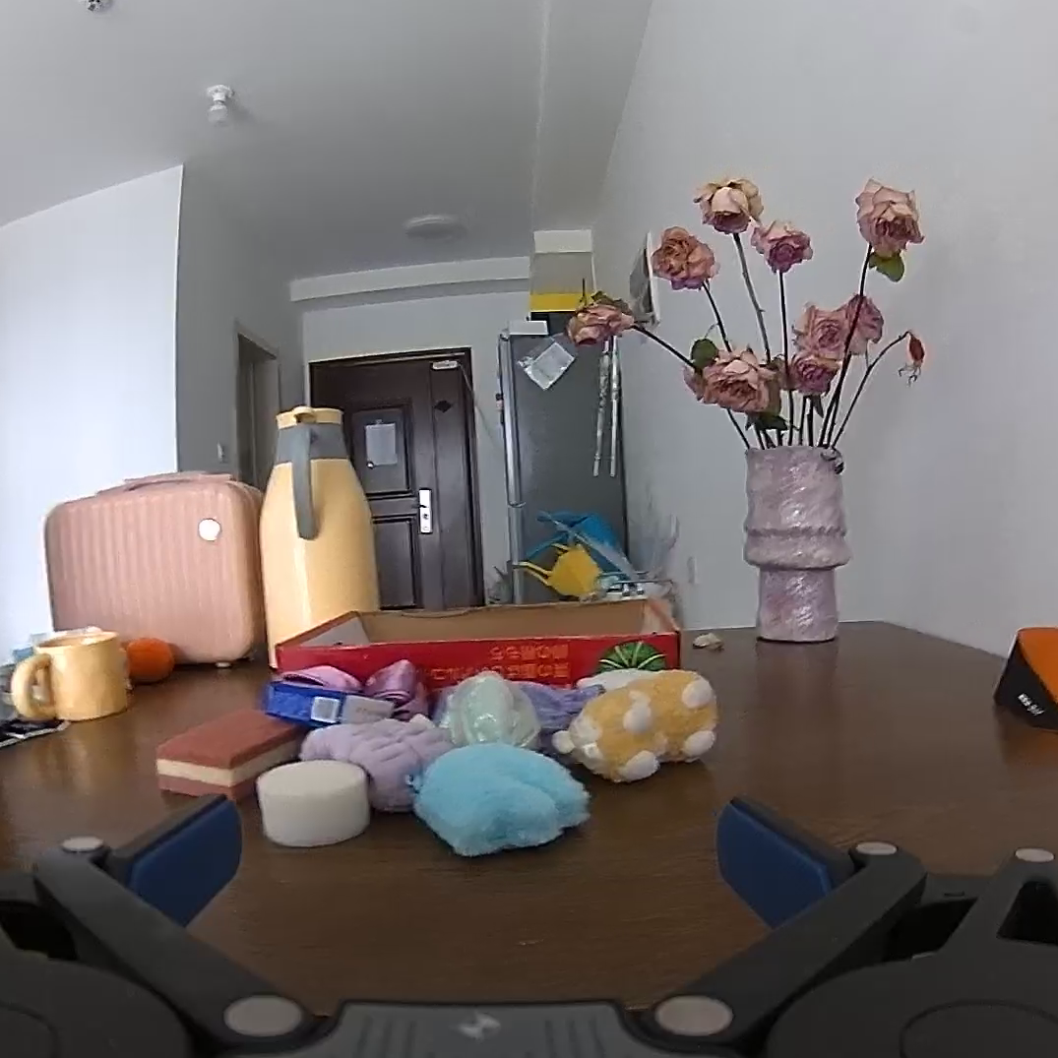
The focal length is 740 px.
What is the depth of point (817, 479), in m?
0.78
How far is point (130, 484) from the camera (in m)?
0.89
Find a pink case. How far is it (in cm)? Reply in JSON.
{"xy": [160, 555], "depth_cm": 84.1}
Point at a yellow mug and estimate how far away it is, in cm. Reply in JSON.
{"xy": [73, 680], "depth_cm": 62.7}
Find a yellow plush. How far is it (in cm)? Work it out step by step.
Pixel: (657, 719)
Endpoints: (622, 686), (653, 772)
Size in the image = sqrt((653 - 622)^2 + (772 - 686)^2) = 91 px
Real size ≈ 5.5 cm
Distance from the camera = focal length * real size / size in the image = 740 * 5.5 / 91 = 44.7 cm
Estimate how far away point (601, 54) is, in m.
1.96
